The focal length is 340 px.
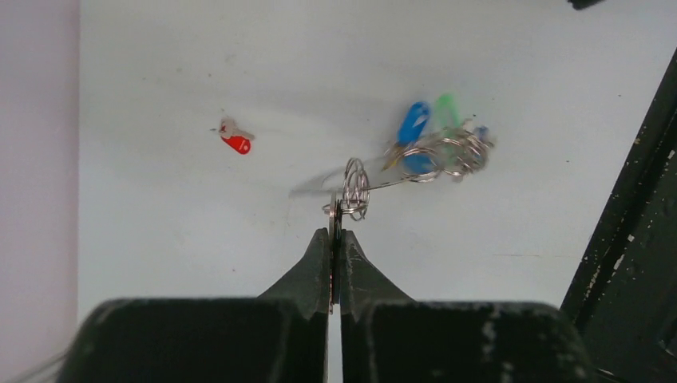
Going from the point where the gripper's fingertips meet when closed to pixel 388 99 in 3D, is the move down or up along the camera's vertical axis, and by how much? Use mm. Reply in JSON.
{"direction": "up", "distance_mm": 116}

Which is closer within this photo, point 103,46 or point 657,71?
point 657,71

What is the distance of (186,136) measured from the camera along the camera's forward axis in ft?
1.53

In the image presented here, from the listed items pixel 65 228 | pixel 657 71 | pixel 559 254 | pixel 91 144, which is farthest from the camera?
pixel 65 228

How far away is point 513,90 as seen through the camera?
318 millimetres

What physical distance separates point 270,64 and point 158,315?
0.41m

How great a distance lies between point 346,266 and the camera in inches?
3.82

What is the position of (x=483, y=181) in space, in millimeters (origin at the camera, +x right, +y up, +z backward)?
(142, 10, -341)

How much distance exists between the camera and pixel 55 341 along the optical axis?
2.034ft

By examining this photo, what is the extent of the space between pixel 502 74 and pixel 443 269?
0.670 ft

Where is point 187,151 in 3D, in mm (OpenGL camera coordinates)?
(-211, 56, -470)

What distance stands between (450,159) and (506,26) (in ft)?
0.42

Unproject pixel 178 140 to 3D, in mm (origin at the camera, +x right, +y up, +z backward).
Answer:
(-225, 71, -473)

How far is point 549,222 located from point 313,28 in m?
0.31

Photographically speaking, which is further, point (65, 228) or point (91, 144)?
point (65, 228)

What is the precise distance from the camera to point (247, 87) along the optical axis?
418 mm

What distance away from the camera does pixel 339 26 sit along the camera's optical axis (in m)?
0.36

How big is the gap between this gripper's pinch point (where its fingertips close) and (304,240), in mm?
285

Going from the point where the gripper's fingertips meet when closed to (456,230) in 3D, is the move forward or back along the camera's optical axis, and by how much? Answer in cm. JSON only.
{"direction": "forward", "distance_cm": 21.0}

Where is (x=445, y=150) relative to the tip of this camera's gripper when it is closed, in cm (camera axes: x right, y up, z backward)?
(10.7, 6.1, -19.9)

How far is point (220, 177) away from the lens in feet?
1.50

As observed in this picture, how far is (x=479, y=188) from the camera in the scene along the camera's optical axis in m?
0.34

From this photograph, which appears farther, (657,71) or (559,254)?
(559,254)

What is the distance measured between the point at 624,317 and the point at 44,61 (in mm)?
763

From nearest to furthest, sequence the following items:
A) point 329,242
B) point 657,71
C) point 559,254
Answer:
1. point 329,242
2. point 657,71
3. point 559,254

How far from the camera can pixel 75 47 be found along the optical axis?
0.51m

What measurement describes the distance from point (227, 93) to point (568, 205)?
0.40 m
